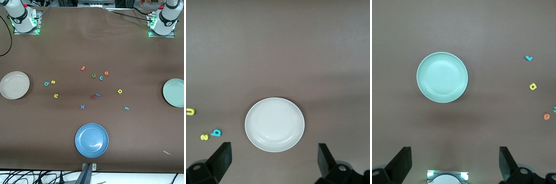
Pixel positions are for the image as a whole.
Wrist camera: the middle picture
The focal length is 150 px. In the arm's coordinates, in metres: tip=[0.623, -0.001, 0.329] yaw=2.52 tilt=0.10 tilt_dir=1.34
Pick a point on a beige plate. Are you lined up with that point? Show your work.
Beige plate: at (275, 124)
Going straight down, the gripper lands at: (277, 89)
Offset right in the image ~ -0.012 m
Offset up in the image ~ -0.123 m
Image right, in the arm's axes = (cos(yaw), sin(yaw)) = (cos(2.52), sin(2.52)) = (-0.813, 0.582)
Image up, in the arm's axes = (-sin(yaw), cos(yaw)) = (-0.582, -0.813)
Move = offset right * image right + offset up * image up = -0.012 * (-0.813, 0.582) + (-0.123) * (-0.582, -0.813) = (0.081, 0.093) m
New position = tip + move = (0.623, -0.001) + (0.081, 0.093) = (0.704, 0.092) m
Length of the move = sqrt(0.081**2 + 0.093**2) = 0.123 m
Lined up (within 0.02 m)? 0.123 >= 0.02, so no
